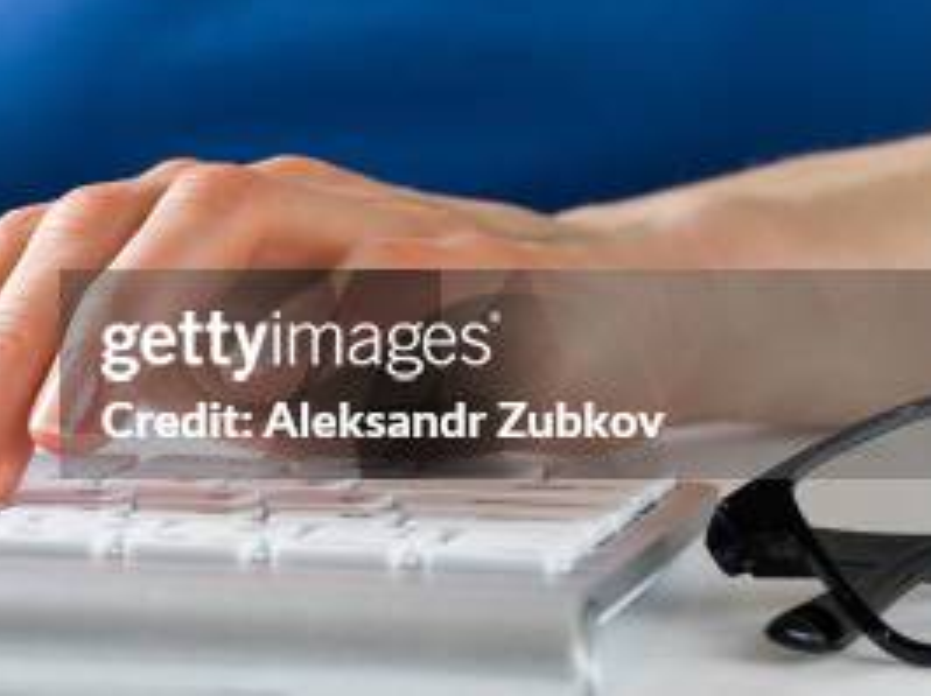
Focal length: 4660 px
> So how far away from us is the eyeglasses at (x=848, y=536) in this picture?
80.1 cm
